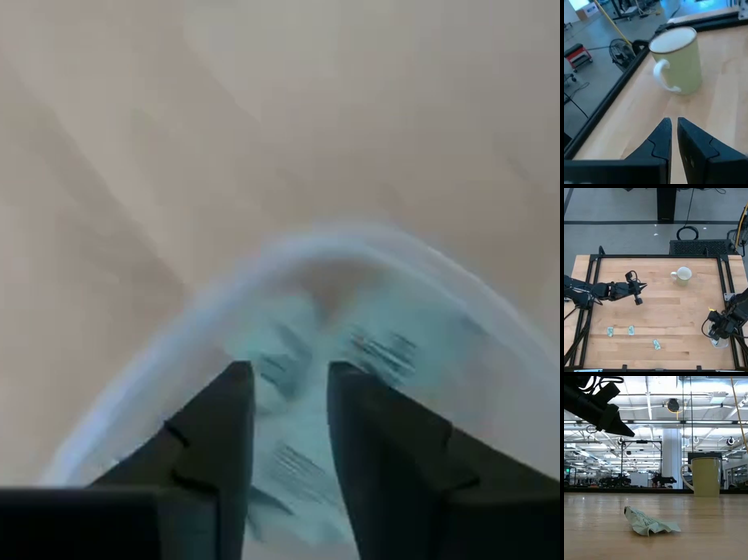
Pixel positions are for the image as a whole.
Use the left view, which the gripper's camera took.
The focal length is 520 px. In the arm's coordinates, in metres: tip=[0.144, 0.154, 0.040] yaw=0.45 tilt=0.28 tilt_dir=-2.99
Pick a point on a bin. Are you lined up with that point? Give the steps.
Bin: at (203, 346)
Going straight down, the gripper lands at: (317, 312)
Error right in the image ≈ -0.035 m
Error up in the image ≈ -0.015 m
Image right, in the arm's axes = (cos(yaw), sin(yaw)) = (cos(0.45), sin(0.45)) = (0.900, 0.435)
Image up, in the arm's axes = (-sin(yaw), cos(yaw)) = (-0.435, 0.900)
Move = error right × image right + error up × image up = -0.035 × (0.900, 0.435) + (-0.015) × (-0.435, 0.900) = (-0.025, -0.029) m
Target = tip + move = (0.144, 0.154) + (-0.025, -0.029) = (0.119, 0.125) m
Distance to move = √((-0.025)² + (-0.029)²) = 0.038 m
Lined up (within 0.02 m)? 0.038 ≥ 0.02, so no
